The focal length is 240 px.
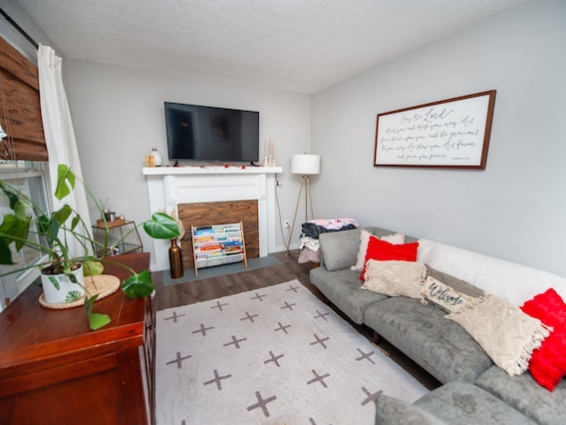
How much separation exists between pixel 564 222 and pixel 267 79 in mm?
3185

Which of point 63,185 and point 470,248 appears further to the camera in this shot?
point 470,248

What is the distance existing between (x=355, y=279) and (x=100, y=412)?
1.85m

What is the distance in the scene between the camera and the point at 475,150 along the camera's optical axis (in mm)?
1848

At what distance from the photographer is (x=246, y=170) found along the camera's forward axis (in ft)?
11.0

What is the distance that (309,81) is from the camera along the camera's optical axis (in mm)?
3227

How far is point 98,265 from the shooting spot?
48.4 inches

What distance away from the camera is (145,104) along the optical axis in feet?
9.91

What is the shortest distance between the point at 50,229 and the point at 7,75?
120 cm

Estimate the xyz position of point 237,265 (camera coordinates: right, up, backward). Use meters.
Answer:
(-0.62, -0.75, -3.48)

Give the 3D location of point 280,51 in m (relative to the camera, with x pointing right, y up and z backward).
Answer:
(-0.01, 1.56, -2.38)

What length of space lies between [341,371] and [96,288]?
5.09ft

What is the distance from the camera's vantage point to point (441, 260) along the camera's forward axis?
194 cm

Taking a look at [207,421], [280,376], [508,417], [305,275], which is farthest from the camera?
[305,275]

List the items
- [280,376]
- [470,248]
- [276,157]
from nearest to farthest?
[280,376] < [470,248] < [276,157]

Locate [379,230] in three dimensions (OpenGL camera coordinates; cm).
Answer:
(107, -20, -264)

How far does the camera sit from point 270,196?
376 cm

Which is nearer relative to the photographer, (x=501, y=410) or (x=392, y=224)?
(x=501, y=410)

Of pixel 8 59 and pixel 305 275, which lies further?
pixel 305 275

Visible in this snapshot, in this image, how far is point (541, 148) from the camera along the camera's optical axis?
1.53 m

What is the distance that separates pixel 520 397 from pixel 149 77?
4086mm

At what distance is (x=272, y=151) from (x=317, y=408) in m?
3.14

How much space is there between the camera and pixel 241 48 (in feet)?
7.68
